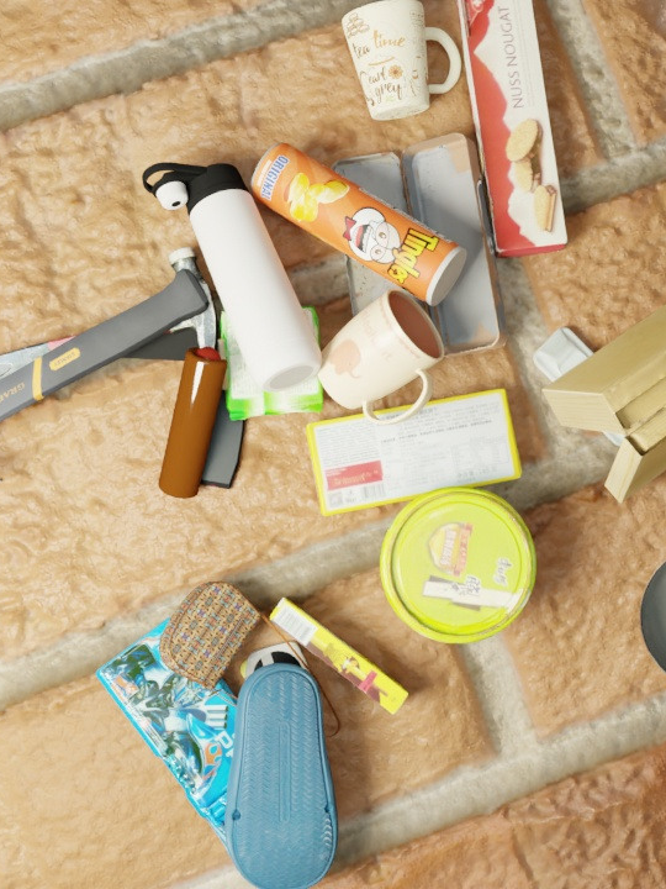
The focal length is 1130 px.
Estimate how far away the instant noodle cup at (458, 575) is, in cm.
108.7
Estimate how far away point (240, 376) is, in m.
1.086
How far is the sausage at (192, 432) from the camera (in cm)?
107.6
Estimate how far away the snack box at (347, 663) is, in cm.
109.1
